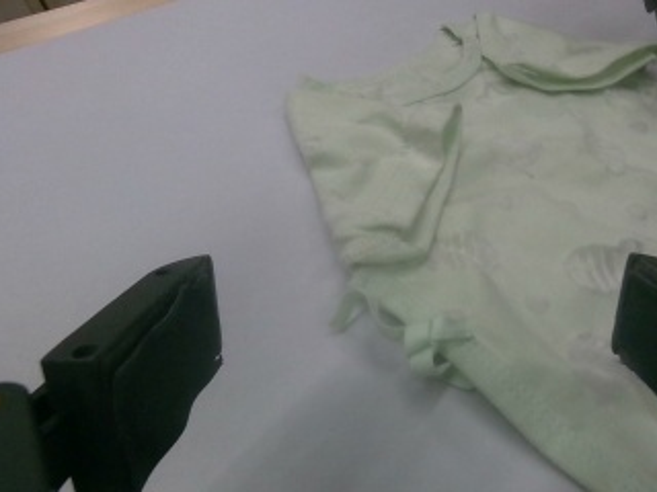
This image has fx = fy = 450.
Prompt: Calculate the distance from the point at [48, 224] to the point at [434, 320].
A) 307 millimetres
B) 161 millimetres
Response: B) 161 millimetres

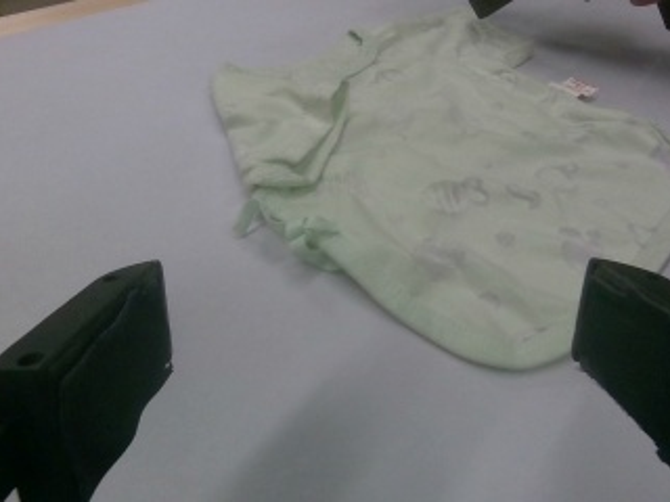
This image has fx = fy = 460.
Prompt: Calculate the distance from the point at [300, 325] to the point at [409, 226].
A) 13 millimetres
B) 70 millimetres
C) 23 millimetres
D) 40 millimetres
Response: B) 70 millimetres

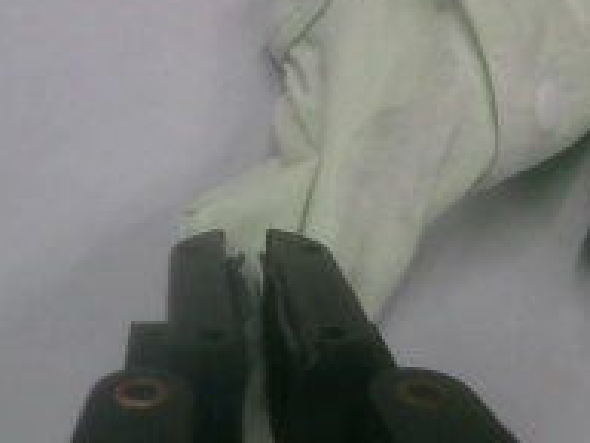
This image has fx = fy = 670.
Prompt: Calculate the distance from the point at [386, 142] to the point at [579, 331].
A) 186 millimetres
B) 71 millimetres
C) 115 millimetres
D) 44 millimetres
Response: B) 71 millimetres

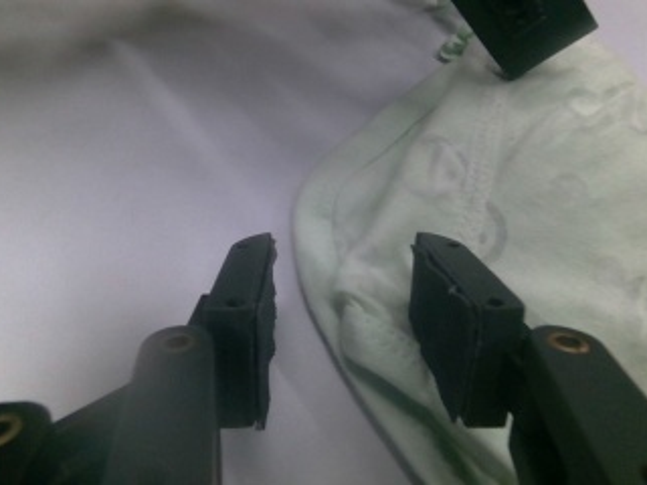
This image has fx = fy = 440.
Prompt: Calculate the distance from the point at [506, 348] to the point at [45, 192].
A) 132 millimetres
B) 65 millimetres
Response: A) 132 millimetres

